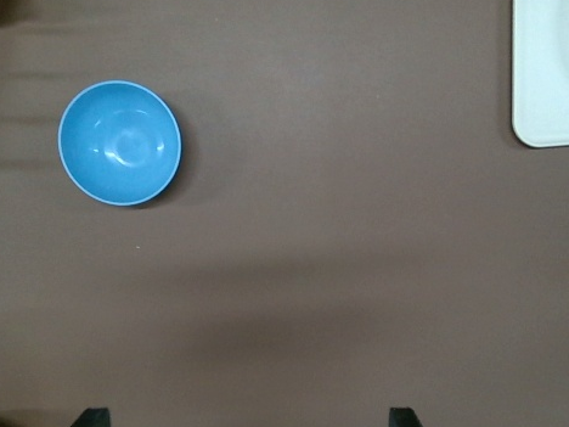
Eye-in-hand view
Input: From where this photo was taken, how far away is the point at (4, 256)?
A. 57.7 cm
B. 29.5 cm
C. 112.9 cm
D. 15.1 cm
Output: A
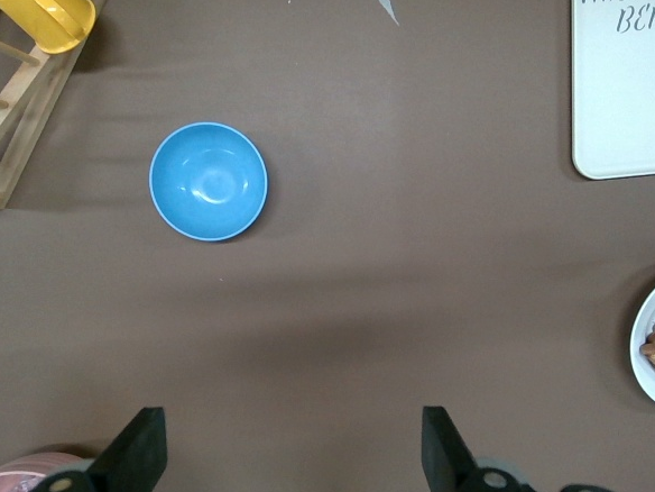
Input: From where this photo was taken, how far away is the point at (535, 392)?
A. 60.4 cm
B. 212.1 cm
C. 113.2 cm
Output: A
